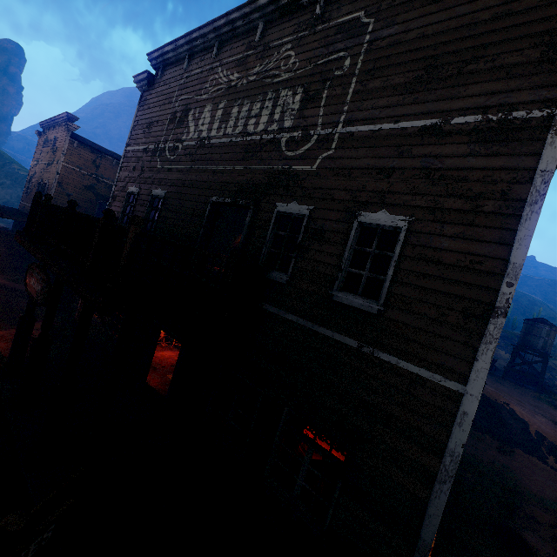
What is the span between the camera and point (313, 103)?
6.35m

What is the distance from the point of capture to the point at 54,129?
24.4 meters

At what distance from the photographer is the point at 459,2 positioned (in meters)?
4.80

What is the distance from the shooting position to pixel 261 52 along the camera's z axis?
25.5 feet

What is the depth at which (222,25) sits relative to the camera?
870 centimetres

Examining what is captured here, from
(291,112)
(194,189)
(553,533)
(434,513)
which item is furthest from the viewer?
(553,533)

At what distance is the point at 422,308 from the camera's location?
14.3 feet

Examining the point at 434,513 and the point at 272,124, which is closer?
the point at 434,513

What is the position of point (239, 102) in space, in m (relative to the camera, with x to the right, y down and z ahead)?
(-1.11, -5.04, 7.96)

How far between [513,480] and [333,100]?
56.2ft

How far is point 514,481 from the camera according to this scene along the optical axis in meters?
12.4

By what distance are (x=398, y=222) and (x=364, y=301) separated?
4.84 ft

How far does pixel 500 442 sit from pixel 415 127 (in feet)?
63.9

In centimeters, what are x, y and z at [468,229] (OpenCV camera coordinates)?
(285, -74, 417)

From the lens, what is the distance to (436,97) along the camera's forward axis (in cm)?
476

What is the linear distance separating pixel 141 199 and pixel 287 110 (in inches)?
262

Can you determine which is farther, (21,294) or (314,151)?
(21,294)

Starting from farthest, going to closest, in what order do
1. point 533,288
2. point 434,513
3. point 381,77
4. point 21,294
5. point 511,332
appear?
point 533,288
point 511,332
point 21,294
point 381,77
point 434,513

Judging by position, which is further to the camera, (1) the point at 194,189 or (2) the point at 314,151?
(1) the point at 194,189

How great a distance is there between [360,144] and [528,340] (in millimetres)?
32119

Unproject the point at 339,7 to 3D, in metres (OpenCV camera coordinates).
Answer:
(1.40, -6.18, 6.35)

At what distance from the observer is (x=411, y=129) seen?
4.92 m

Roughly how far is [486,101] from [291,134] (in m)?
3.75
